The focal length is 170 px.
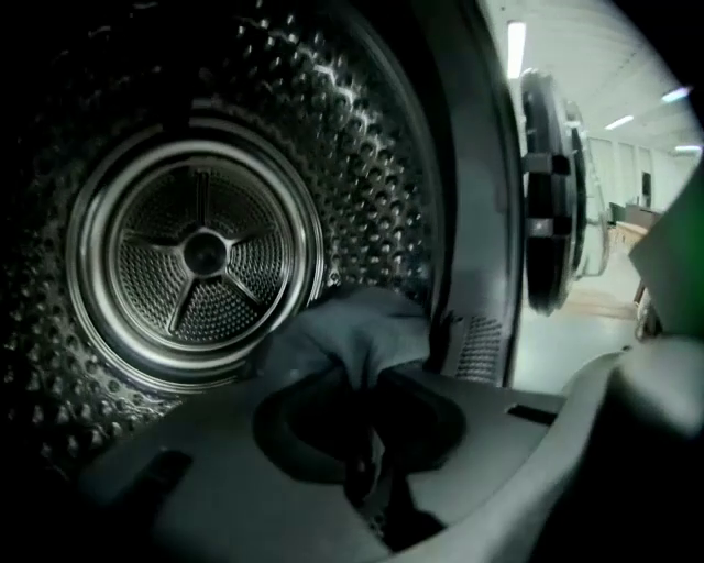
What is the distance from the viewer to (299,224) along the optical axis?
0.41m

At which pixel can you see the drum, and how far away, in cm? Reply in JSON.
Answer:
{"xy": [198, 254], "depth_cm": 26.9}

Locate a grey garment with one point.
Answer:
[341, 337]

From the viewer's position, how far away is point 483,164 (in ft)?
0.38

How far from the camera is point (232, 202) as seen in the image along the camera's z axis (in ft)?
1.02

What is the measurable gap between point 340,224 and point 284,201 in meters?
0.16

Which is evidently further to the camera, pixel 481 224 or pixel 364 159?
pixel 364 159

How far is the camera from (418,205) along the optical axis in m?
0.28

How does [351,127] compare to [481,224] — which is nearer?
[481,224]

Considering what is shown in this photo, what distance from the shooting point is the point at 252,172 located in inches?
12.45

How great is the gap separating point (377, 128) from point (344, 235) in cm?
25.3

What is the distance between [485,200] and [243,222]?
446mm

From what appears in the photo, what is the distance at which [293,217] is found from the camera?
1.323 feet

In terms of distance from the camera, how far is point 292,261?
16.90 inches

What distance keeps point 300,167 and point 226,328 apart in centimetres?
43.7

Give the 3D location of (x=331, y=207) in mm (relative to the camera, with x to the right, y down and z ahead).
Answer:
(-54, -189, 408)

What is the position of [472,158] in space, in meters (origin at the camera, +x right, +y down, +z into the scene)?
(0.120, -0.122, 0.122)

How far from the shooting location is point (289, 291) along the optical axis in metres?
0.43

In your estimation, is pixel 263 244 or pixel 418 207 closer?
pixel 418 207
